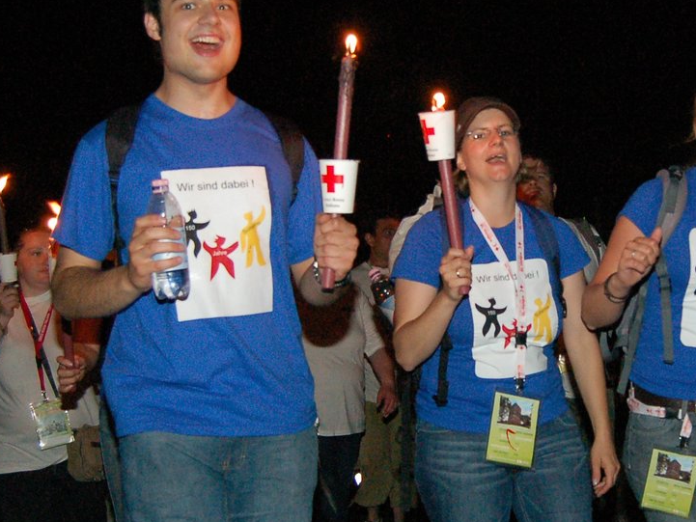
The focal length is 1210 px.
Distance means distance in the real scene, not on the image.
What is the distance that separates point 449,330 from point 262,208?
115 cm

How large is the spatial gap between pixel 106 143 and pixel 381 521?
6711mm

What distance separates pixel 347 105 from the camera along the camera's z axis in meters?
3.30

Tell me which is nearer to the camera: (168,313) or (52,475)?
(168,313)

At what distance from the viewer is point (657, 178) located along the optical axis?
175 inches

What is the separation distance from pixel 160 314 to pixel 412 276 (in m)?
1.24

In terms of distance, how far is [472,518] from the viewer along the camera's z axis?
4239mm

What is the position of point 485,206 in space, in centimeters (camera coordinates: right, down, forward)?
(52, -21, 460)

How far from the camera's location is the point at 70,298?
3.48 m

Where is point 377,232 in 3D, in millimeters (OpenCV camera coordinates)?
(241, -230, 9632)

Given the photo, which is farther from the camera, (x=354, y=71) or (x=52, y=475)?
(x=52, y=475)

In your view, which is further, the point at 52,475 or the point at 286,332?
the point at 52,475

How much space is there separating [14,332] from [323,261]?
375 centimetres

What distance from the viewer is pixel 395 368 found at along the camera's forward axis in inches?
344

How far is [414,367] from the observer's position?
172 inches

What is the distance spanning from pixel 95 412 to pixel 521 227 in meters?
3.06

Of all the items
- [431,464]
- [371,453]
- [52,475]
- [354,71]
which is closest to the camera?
[354,71]

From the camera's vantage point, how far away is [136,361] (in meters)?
3.50

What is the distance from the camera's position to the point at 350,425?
7983 millimetres

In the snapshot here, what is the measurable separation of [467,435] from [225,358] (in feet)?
3.89

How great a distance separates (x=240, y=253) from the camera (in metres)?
3.52

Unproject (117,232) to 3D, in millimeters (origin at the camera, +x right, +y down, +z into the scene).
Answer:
(-659, -85, 3618)

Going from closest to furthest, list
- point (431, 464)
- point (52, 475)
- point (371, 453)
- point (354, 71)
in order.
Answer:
point (354, 71)
point (431, 464)
point (52, 475)
point (371, 453)
